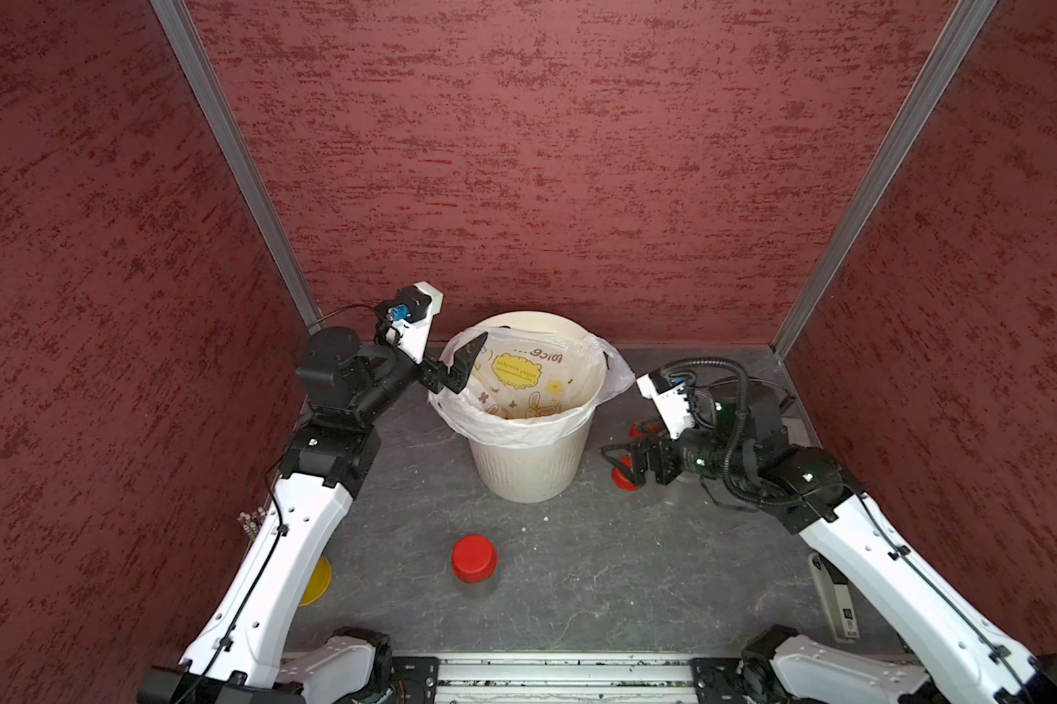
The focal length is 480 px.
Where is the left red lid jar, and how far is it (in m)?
(475, 557), 0.758 m
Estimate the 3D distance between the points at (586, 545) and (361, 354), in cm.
59.6
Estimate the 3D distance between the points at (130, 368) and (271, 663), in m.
0.499
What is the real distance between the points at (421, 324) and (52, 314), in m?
0.437
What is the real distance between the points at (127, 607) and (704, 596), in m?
0.894
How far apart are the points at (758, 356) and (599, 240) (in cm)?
53.8
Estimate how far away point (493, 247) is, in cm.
104.0
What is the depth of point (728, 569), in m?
0.881
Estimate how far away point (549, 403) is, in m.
0.978
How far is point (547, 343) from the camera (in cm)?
88.7
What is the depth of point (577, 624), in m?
0.818
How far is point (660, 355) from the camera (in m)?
1.235
